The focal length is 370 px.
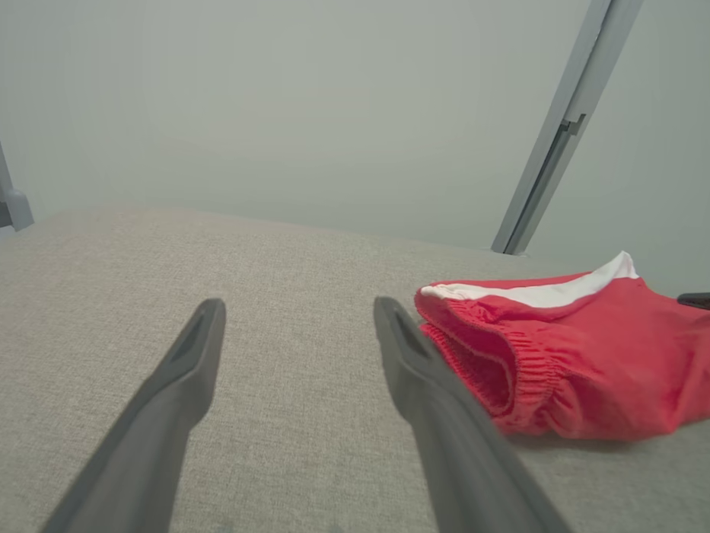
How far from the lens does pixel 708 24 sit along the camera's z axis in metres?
0.58

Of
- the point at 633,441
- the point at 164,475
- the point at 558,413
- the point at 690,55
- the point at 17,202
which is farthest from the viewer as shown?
the point at 17,202

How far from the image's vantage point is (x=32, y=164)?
0.62 metres

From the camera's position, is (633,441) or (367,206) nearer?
(633,441)

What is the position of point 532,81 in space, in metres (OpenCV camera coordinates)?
(0.272, -0.286, 0.606)

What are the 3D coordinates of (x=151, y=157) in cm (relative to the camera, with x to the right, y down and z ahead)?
(-36.4, -19.5, 63.2)

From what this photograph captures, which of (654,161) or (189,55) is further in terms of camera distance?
(654,161)

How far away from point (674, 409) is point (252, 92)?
2.018 ft

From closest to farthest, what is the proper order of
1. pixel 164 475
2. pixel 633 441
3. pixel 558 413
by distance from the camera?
pixel 164 475 < pixel 558 413 < pixel 633 441

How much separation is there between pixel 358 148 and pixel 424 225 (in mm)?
193

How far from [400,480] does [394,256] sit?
0.24 meters

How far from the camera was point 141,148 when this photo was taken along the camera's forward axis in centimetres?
62.2

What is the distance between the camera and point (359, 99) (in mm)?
605

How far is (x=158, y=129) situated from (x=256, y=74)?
0.651 feet

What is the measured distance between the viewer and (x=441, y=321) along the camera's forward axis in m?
0.25

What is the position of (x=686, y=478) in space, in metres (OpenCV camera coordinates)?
(0.180, 0.116, 0.221)

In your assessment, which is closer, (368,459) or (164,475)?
(164,475)

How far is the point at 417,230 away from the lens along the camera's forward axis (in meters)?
0.73

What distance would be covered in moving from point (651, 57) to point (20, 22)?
3.225 feet

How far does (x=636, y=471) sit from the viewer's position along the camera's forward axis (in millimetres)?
219

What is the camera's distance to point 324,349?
0.823ft

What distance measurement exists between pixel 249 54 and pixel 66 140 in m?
0.37

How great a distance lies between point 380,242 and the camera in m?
0.42
